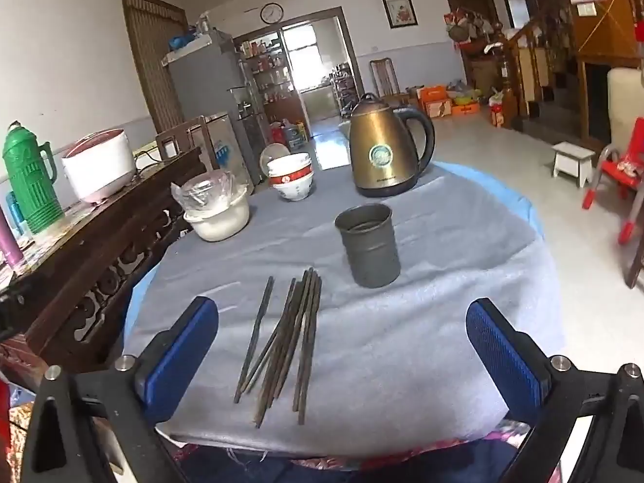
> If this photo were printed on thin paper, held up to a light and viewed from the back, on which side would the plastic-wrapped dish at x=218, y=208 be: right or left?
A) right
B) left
A) right
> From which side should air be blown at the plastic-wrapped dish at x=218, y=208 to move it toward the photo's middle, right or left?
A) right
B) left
B) left
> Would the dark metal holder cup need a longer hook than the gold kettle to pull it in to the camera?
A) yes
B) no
B) no
